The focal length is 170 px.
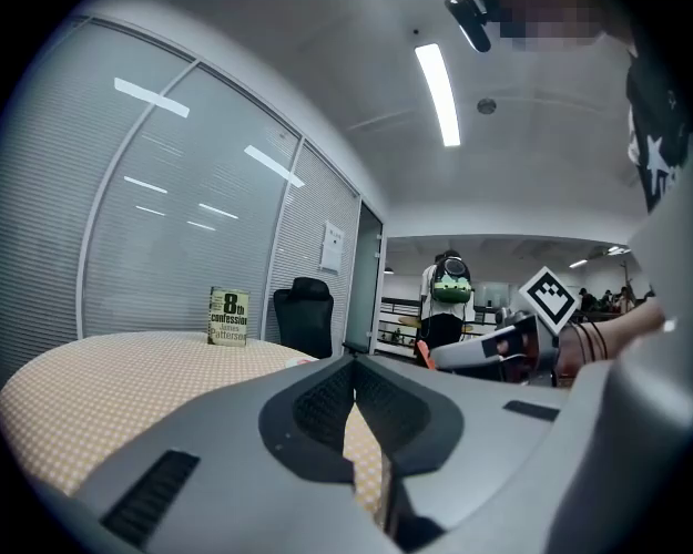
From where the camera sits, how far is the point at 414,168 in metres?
2.533

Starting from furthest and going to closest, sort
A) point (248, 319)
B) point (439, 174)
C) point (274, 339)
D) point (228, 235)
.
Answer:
1. point (439, 174)
2. point (274, 339)
3. point (248, 319)
4. point (228, 235)

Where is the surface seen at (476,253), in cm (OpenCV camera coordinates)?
(312.0, -57.2, 343.3)

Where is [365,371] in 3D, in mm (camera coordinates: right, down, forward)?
(12, 59, 96)

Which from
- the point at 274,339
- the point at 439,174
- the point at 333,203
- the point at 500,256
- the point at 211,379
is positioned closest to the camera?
the point at 211,379

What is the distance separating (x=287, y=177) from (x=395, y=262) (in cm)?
367.0

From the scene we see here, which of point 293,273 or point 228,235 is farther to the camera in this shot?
point 293,273

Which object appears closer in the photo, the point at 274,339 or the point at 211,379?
the point at 211,379

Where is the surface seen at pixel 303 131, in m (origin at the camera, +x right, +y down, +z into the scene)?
(-0.393, -1.322, 1.210)

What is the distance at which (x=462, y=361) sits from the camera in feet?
0.493

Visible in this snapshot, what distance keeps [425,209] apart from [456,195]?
0.585m

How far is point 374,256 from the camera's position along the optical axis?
2829 millimetres

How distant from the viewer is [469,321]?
5.591 ft

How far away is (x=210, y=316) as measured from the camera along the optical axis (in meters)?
0.587

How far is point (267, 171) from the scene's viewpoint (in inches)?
40.69

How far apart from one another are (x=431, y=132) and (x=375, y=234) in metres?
1.798

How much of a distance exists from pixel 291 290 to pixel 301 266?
0.981 feet

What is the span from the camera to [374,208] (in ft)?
8.091

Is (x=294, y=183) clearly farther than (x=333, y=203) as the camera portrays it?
No

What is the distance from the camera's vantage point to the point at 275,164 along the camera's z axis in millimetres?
1076

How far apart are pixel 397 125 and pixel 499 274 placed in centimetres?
378.9

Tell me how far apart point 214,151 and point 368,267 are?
247.7 cm

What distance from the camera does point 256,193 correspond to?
3.251ft
